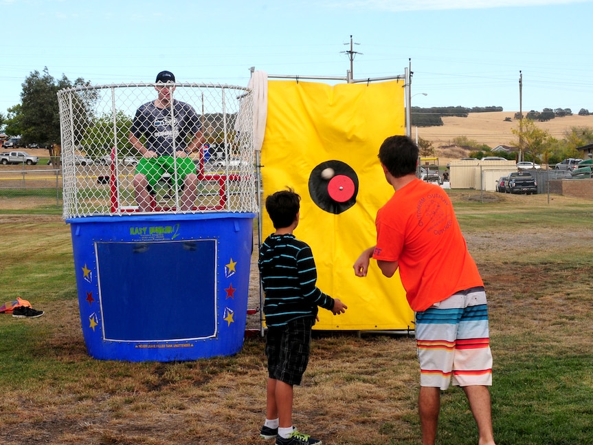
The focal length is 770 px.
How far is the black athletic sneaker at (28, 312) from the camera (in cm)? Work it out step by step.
Edge pixels: (12, 311), (43, 312)
Actual size across the line of sight ≈ 38.7 cm
Size in pixels = √((43 − 12)² + (312 − 311)²) = 31 px
Depth = focal length × actual size ÷ size in pixels = 770 × 38.7 ÷ 31 = 961.3 cm
